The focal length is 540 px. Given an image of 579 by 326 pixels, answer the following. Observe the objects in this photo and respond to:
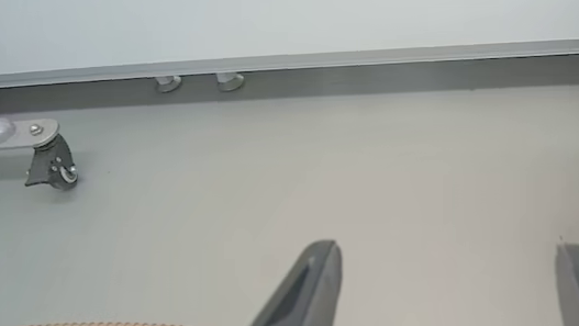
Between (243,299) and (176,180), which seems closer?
(243,299)

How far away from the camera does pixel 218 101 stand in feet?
2.688

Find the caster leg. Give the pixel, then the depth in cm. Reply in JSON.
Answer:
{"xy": [45, 154], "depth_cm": 73.1}

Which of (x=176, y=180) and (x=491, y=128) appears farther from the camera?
(x=176, y=180)

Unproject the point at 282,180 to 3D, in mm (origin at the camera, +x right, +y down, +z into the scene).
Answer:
(-6, 22, 670)

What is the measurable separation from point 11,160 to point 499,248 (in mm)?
668

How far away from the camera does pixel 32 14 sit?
0.755 m

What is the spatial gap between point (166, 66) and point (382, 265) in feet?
1.321

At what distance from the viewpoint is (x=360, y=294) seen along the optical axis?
0.527 m

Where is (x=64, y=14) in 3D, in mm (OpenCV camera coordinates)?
(-262, -176, 746)

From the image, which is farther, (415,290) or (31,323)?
(31,323)

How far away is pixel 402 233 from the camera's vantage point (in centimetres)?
56.5

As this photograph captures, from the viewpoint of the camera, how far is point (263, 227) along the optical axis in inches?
24.64

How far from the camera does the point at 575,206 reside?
0.522 metres

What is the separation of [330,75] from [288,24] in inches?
5.44

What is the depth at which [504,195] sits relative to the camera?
56.0 centimetres

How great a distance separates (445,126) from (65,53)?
0.496 meters

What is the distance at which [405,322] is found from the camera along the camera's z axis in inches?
19.29
